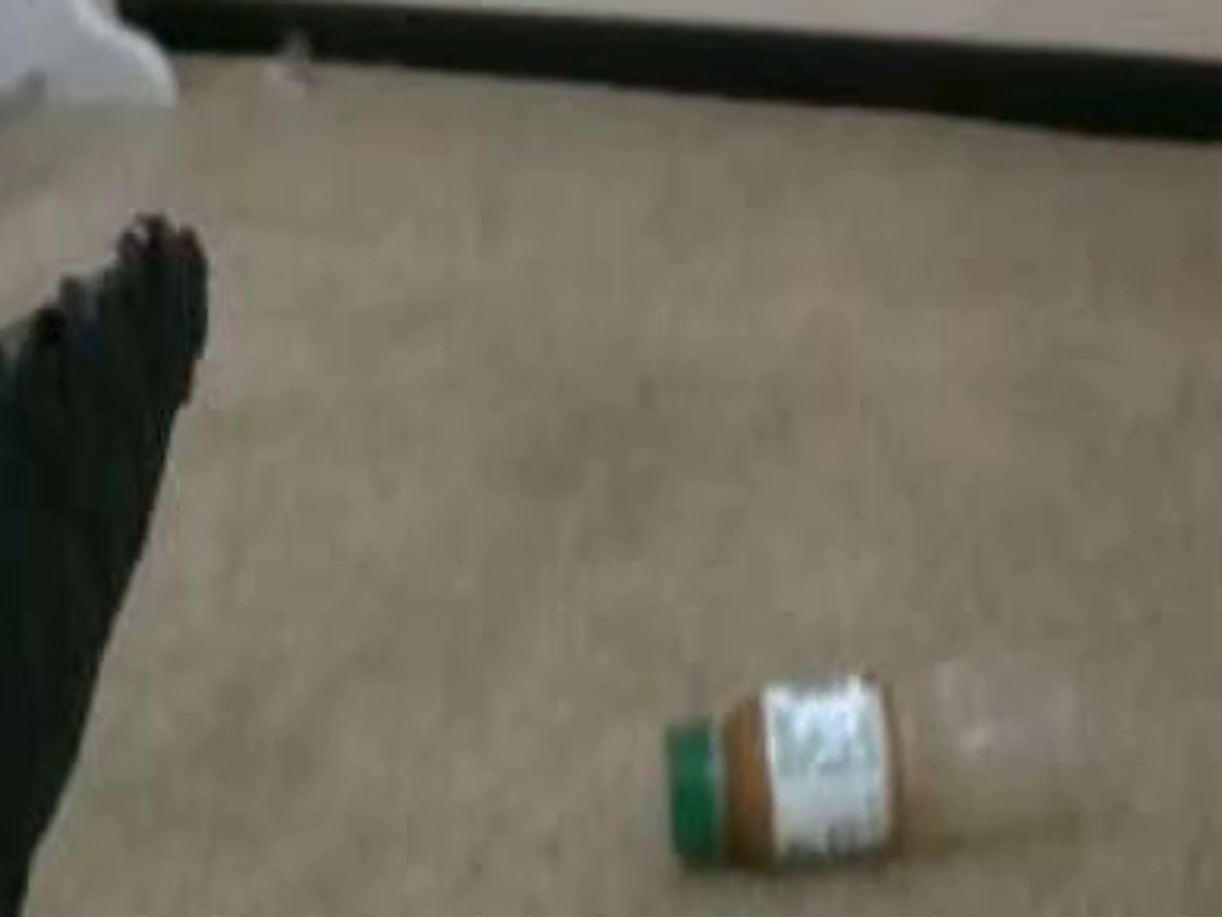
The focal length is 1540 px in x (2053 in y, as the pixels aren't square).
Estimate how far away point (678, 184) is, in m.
1.159
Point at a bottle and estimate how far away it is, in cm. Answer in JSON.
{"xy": [851, 767], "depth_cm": 58.8}
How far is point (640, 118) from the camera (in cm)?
126.8
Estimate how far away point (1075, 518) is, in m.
0.795
